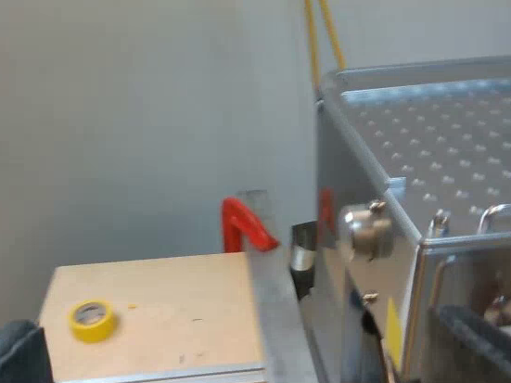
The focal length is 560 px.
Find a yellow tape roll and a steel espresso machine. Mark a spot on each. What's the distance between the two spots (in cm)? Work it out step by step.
Yellow tape roll: pixel (92, 319), depth ≈ 70.8 cm
Steel espresso machine: pixel (415, 169), depth ≈ 34.5 cm
Difference across the image ≈ 32.0 cm
Depth difference = 70.8 − 34.5 = 36.3 cm
Straight-line distance = √(difference across the image² + depth difference²) = √(32.0² + 36.3²) = 48.4 cm
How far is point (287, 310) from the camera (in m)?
0.656
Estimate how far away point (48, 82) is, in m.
0.865
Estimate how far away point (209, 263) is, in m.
0.824
